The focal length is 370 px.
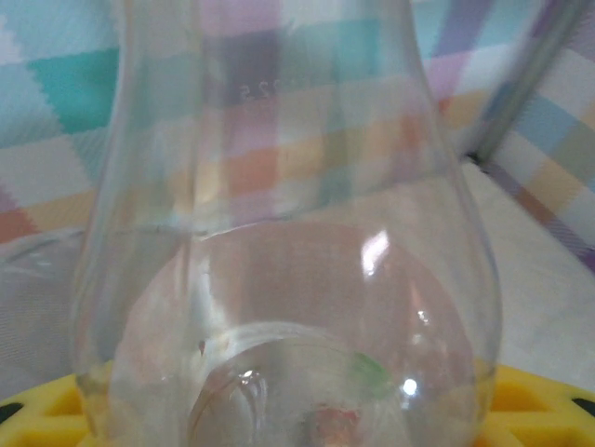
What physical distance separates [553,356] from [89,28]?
0.736 metres

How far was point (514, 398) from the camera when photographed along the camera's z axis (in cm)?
6.8

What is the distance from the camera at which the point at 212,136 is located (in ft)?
0.970

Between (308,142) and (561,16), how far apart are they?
59.3cm

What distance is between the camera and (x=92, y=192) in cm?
48.5

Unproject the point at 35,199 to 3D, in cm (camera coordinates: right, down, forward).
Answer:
(-32.4, -3.1, 45.6)

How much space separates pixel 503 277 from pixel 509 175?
0.298 metres

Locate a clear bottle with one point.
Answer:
(288, 233)

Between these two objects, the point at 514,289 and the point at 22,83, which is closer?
the point at 22,83

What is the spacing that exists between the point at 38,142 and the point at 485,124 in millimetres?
814

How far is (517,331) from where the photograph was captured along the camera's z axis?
56.8cm

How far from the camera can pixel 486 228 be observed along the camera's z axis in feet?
2.280

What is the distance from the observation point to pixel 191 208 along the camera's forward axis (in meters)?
0.275

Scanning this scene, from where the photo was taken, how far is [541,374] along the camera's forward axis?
20.85 inches

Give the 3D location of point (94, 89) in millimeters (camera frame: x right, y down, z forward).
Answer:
(-215, -146, 393)

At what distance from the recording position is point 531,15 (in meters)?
0.603

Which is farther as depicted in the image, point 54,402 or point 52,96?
point 52,96

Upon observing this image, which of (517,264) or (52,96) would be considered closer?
(52,96)
